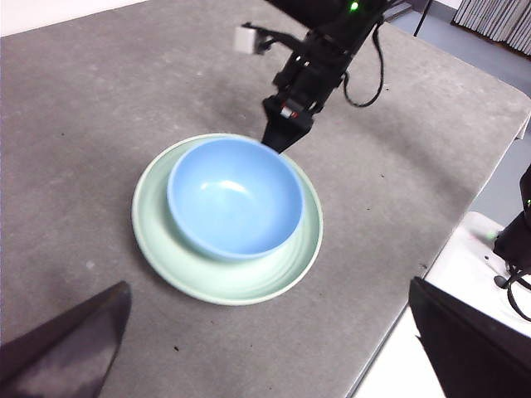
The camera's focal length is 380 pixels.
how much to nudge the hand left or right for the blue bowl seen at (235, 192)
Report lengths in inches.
Approximately 1.8 in left.
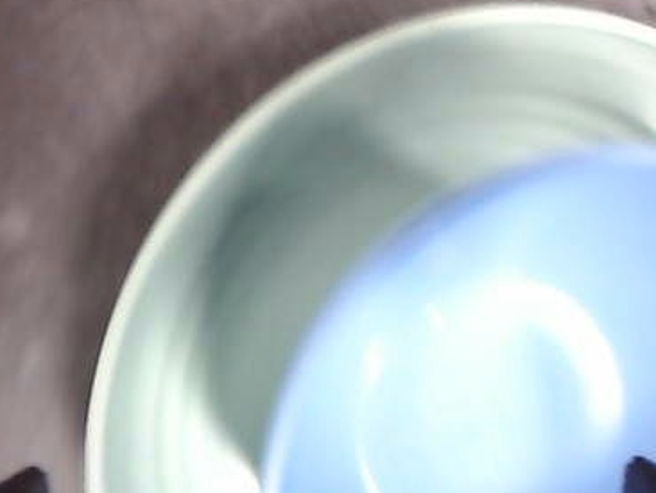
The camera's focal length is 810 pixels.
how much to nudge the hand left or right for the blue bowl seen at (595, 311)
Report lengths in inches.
Approximately 2.6 in right.
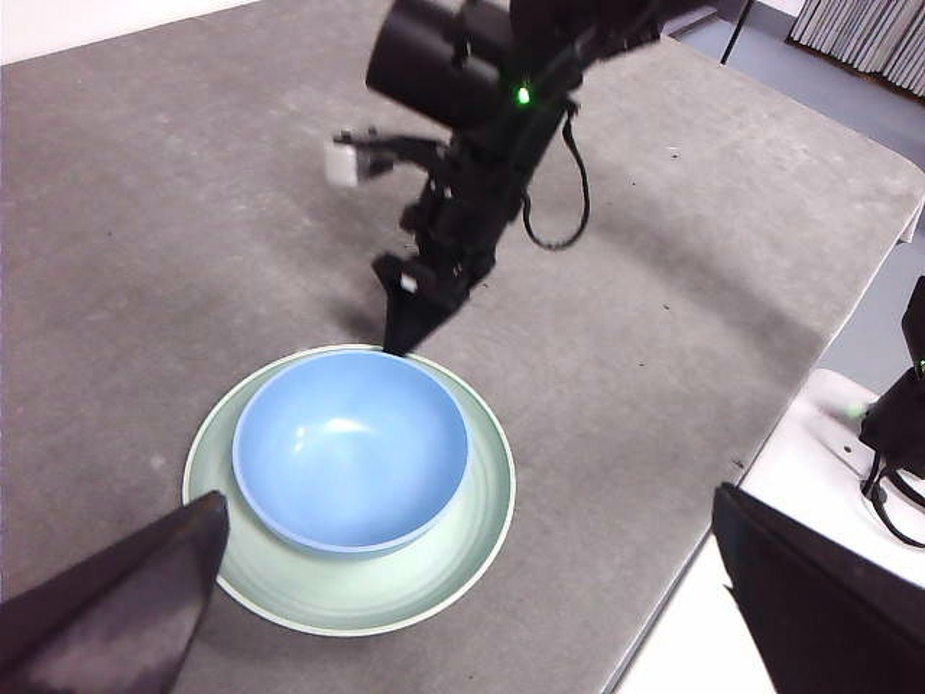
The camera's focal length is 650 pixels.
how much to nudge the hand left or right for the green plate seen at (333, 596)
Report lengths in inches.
Approximately 3.2 in left.
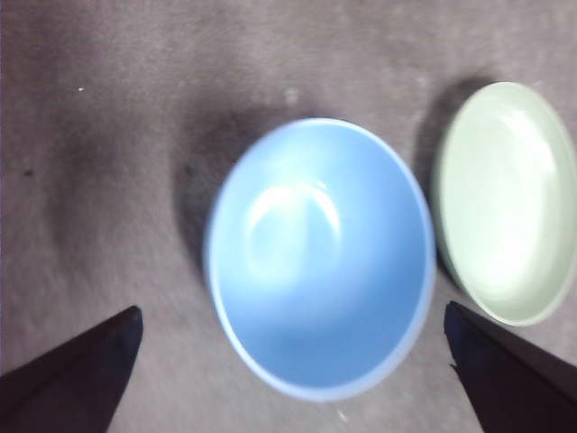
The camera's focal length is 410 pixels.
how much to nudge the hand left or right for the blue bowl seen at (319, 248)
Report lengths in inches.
Approximately 0.6 in right.
